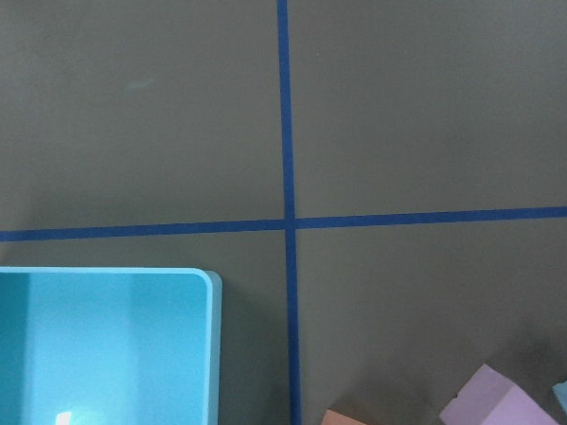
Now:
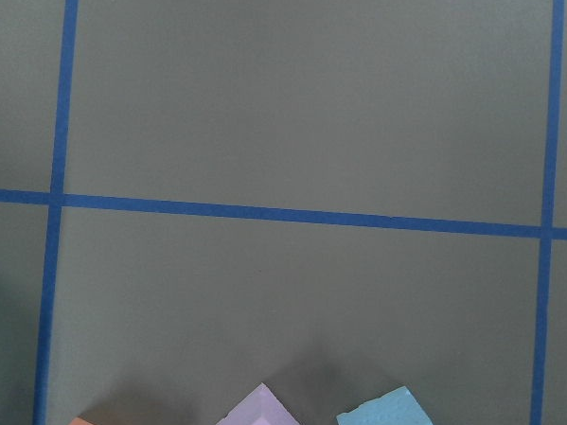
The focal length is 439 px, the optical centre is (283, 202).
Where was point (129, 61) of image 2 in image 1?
[335, 103]
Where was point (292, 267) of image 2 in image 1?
[495, 260]
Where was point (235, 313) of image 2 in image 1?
[451, 305]
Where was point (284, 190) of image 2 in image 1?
[479, 195]
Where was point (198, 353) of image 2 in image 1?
[424, 343]
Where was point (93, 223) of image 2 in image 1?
[322, 241]
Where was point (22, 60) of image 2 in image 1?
[249, 113]
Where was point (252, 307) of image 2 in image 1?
[465, 298]
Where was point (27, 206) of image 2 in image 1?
[267, 232]
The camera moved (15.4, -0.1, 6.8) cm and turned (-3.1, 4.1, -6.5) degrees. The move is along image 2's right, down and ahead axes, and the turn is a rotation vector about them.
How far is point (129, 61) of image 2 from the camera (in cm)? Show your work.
Match in image 1: (335, 103)
Lens distortion: small
Corrected for the turn = (335, 103) rotated by (3.1, -4.1, 6.5) degrees = (316, 83)
Parallax in x = 316 − 129 = 187 px
Pixels from centre = 316 − 283 = 33 px
Depth = (focal length × move right − pixels from centre × move ahead) ÷ parallax = (439 × 15.4 − 33 × 6.8) ÷ 187 = (6760.6 − 224.4) ÷ 187 = 6536.2 ÷ 187 = 35.0 cm
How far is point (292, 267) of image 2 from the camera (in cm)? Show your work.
Match in image 1: (495, 260)
Lens distortion: small
Corrected for the turn = (495, 260) rotated by (3.1, -4.1, 6.5) degrees = (450, 256)
Parallax in x = 450 − 292 = 158 px
Pixels from centre = 450 − 283 = 167 px
Depth = (focal length × move right − pixels from centre × move ahead) ÷ parallax = (439 × 15.4 − 167 × 6.8) ÷ 158 = (6760.6 − 1135.6) ÷ 158 = 5625 ÷ 158 = 35.6 cm
